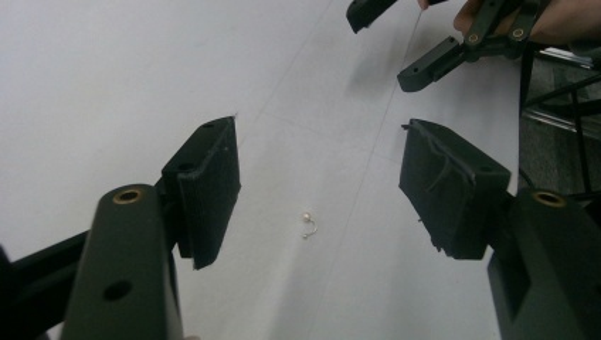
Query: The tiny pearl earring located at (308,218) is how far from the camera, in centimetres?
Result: Looks like 20.2 cm.
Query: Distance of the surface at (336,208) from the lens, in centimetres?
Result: The depth is 20.7 cm.
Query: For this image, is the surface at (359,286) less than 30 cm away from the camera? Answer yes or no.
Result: Yes
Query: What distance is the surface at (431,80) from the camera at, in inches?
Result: 8.1 in from the camera.
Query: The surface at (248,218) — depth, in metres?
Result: Approximately 0.198 m.
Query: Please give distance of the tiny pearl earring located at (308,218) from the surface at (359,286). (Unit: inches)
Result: It comes to 2.0 in.
